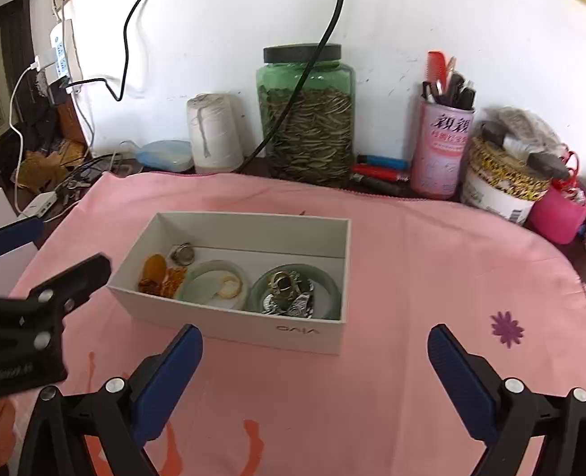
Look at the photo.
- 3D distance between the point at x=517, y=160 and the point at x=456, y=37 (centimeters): 15.7
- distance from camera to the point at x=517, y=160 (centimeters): 20.6
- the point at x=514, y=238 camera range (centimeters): 22.3
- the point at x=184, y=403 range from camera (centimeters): 15.8
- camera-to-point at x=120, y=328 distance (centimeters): 20.5
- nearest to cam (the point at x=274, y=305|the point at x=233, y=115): point at x=274, y=305
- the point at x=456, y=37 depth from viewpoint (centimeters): 20.8
